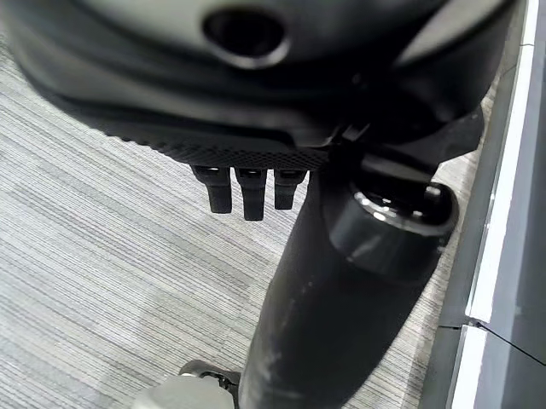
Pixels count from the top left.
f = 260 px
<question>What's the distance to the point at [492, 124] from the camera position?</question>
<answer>Approx. 805 millimeters</answer>
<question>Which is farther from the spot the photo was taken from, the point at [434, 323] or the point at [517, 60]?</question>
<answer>The point at [517, 60]</answer>
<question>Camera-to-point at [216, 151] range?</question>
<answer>Approx. 70 millimeters</answer>
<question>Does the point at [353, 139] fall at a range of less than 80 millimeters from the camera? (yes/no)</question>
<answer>Yes</answer>
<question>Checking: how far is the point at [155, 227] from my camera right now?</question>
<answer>Approx. 562 millimeters</answer>
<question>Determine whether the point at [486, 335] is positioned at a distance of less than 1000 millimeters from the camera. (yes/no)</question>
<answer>Yes</answer>
